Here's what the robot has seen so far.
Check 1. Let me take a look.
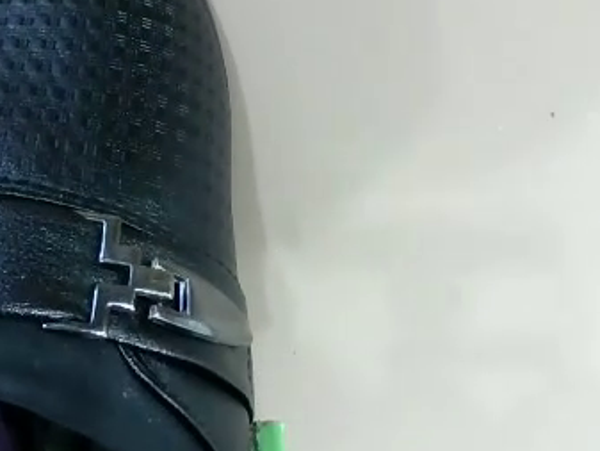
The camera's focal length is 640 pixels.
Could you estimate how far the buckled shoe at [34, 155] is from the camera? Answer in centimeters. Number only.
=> 9.8
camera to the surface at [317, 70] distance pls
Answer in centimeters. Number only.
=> 17.9
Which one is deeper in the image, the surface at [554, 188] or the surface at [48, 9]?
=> surface at [554, 188]
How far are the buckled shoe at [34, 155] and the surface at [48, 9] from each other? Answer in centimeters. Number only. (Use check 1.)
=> 2.9
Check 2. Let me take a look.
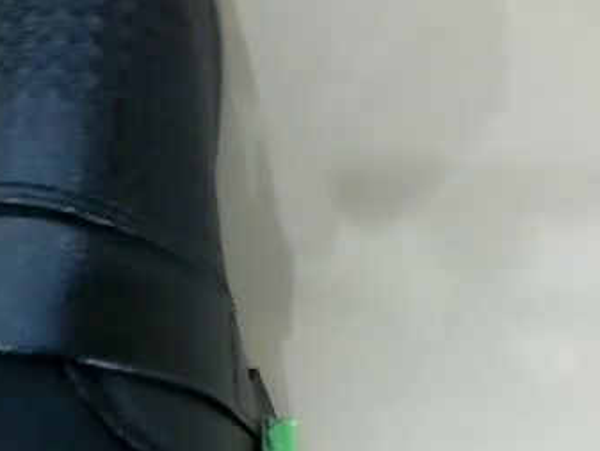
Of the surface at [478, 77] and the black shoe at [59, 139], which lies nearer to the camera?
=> black shoe at [59, 139]
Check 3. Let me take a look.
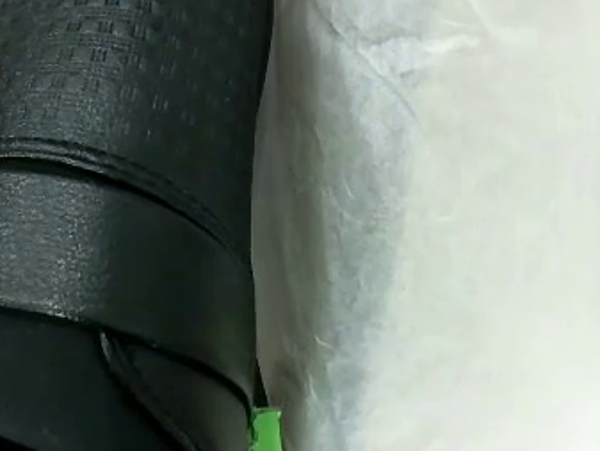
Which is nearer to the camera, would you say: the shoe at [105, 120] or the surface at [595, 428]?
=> shoe at [105, 120]
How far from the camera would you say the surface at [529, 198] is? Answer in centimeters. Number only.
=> 15.4
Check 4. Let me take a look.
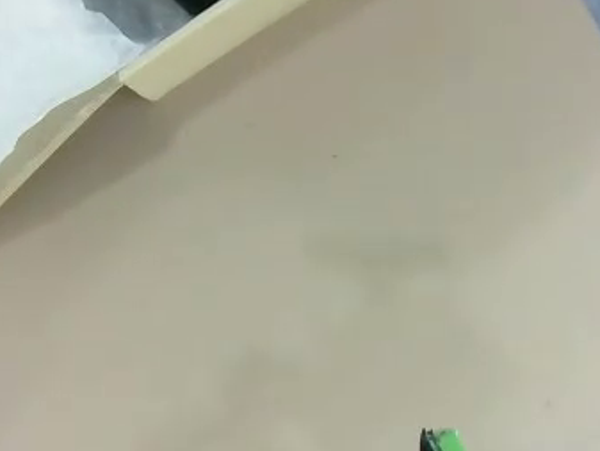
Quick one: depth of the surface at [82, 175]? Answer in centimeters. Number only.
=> 41.5
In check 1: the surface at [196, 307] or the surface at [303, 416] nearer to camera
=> surface at [196, 307]
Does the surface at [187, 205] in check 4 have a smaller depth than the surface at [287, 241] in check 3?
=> no
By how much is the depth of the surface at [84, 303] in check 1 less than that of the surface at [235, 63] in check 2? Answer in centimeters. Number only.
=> 7.5
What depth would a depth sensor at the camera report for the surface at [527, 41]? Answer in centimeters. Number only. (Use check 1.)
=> 17.8
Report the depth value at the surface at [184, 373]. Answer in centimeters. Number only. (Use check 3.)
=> 9.3
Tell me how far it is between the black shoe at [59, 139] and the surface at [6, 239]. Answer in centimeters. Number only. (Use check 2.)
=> 1.8
